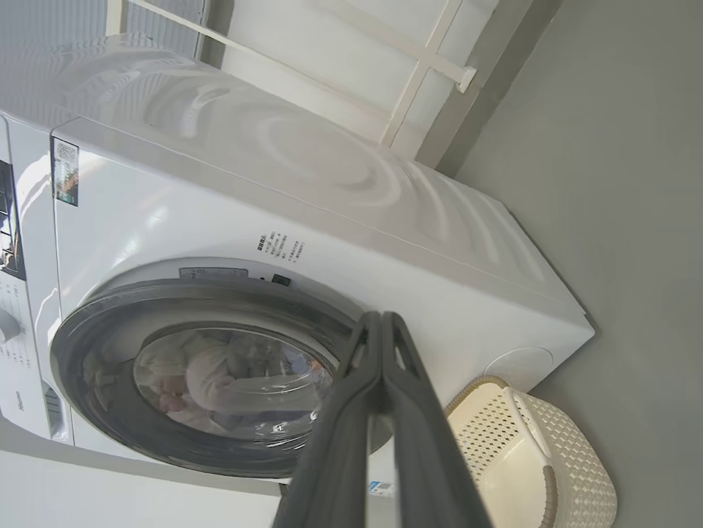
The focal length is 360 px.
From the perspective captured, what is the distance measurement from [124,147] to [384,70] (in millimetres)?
931

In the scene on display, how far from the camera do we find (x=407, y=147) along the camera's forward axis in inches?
48.31

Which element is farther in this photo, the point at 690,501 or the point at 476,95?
the point at 476,95

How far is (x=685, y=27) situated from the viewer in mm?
493

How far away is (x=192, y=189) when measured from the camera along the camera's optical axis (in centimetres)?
34.6

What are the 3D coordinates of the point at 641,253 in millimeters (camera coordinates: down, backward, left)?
(-15, -474, -403)

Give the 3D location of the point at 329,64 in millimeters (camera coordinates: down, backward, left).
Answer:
(-594, -1067, 64)

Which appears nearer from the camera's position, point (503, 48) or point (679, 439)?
point (679, 439)

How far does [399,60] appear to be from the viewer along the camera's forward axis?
105.4 cm

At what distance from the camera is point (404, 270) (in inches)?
15.71

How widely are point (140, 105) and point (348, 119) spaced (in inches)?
33.01

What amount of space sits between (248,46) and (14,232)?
2.979 feet

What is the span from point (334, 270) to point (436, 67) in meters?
0.906

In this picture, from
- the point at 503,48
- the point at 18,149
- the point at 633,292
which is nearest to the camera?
the point at 18,149

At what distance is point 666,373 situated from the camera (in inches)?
15.76

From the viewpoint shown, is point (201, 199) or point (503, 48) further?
point (503, 48)

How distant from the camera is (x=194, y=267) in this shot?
1.230 feet

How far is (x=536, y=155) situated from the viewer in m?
0.769

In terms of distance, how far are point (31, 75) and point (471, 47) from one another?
1.066 metres

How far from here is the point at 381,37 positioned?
3.310ft

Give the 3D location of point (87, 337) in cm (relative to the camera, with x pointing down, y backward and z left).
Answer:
(8.3, -41.4, 29.8)

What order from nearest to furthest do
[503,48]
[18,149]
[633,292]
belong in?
[18,149] → [633,292] → [503,48]

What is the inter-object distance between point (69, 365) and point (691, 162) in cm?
81.8
